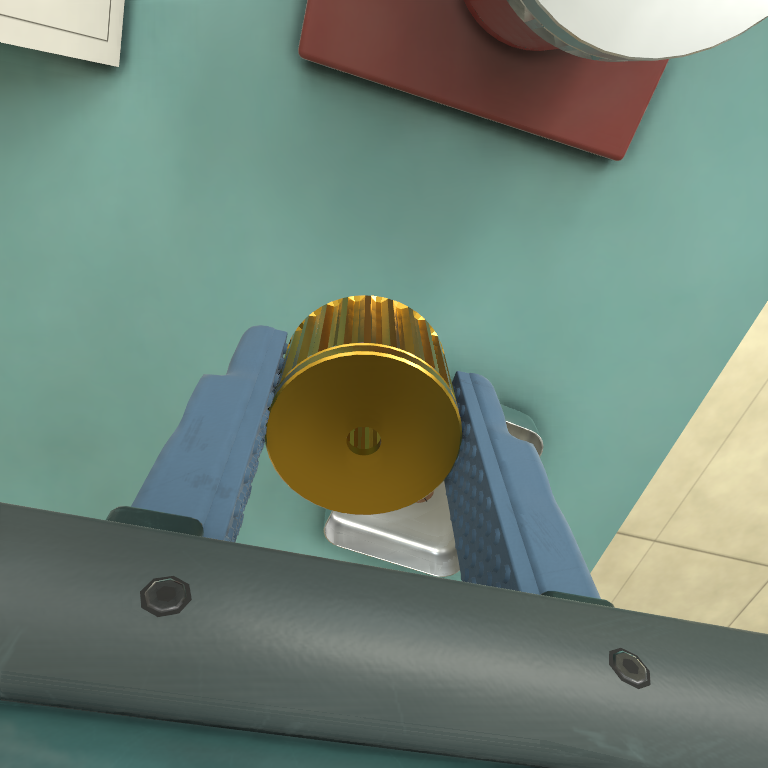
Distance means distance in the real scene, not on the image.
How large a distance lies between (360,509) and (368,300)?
0.052 m

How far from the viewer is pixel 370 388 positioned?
122 mm

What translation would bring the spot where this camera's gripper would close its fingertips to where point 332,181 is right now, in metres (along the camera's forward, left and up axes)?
(0.133, 0.021, 0.102)

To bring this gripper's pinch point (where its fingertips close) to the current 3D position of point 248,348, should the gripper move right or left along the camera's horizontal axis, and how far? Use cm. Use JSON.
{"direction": "left", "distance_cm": 2.6}

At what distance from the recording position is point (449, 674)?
0.185 ft

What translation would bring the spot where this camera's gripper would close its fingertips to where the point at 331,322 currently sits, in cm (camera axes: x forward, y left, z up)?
(-1.3, 0.8, 1.5)

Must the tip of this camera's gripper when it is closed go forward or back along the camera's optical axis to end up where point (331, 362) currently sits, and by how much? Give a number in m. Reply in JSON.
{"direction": "back", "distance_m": 0.033}

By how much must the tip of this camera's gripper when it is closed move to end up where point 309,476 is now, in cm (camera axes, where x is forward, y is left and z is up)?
(-1.9, 1.2, -2.2)

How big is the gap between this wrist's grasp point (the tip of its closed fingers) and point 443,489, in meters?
0.245

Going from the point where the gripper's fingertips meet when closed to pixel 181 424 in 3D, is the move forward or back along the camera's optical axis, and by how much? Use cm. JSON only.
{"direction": "back", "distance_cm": 5.2}

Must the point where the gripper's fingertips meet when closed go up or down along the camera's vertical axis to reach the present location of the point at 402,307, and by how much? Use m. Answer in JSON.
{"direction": "up", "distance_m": 0.020}

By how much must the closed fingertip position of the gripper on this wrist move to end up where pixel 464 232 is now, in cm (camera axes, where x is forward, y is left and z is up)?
(14.7, -4.8, 8.0)

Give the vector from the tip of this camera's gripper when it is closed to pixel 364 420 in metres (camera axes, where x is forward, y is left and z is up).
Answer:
(-0.026, -0.001, -0.009)

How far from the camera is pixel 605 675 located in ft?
0.201

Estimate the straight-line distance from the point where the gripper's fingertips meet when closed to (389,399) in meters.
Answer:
0.030

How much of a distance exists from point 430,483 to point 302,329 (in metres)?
0.050

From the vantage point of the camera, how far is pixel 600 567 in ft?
5.306

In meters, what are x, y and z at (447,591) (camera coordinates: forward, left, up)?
(0.066, -0.007, -0.024)

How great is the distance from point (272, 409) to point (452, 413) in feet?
0.130

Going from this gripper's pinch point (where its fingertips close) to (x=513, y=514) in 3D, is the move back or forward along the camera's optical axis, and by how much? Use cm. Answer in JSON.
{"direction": "back", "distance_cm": 4.9}
